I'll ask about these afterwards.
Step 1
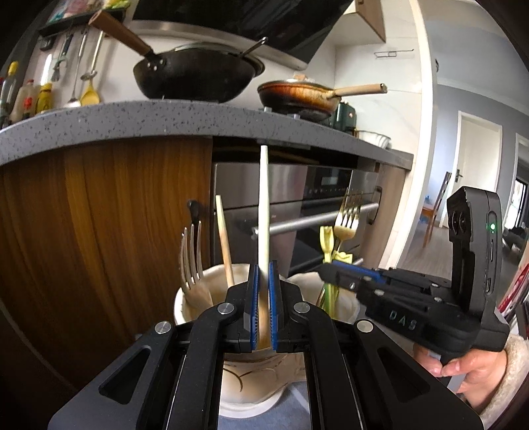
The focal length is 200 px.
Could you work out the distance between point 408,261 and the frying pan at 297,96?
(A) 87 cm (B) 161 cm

(B)

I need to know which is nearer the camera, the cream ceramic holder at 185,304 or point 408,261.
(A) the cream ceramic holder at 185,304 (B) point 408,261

(A)

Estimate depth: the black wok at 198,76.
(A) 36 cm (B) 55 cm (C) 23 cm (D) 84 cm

(A)

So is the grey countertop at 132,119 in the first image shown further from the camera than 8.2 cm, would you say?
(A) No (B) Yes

(B)

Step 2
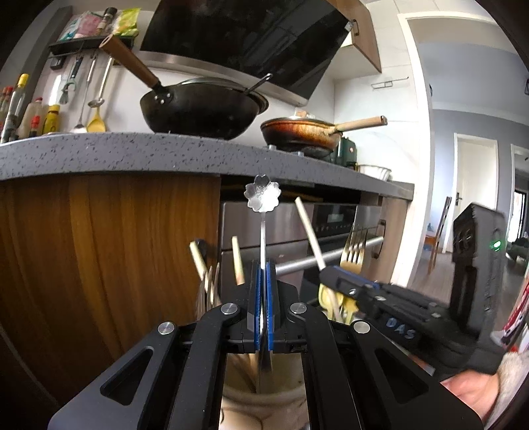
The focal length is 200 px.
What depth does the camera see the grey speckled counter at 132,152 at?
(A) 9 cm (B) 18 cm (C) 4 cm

(B)

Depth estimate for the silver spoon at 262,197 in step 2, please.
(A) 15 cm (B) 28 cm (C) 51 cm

(A)

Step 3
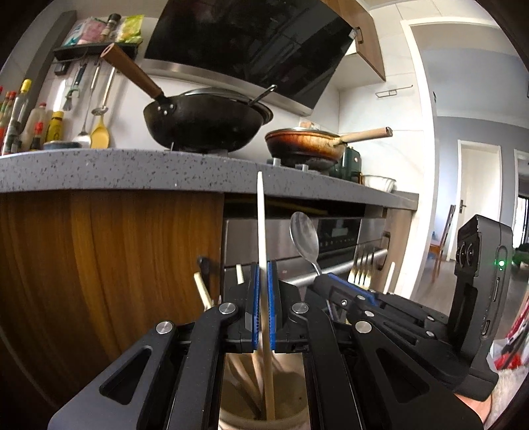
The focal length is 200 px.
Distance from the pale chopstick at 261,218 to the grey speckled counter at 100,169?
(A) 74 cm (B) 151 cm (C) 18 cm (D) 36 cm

(C)

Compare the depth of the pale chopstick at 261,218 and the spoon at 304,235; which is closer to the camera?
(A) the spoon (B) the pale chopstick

(B)

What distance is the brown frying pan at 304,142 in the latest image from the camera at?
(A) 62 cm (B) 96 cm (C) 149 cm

(A)

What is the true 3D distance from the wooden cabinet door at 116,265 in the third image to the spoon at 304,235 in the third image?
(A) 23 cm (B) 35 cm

(A)

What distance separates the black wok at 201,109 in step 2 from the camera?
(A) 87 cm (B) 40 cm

(B)

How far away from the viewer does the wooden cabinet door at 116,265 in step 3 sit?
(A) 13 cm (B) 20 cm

(B)

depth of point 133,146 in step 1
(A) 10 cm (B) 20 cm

(B)

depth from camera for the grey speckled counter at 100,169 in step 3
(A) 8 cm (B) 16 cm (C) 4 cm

(B)

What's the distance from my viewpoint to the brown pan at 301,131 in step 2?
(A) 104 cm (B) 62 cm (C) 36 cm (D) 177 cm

(B)

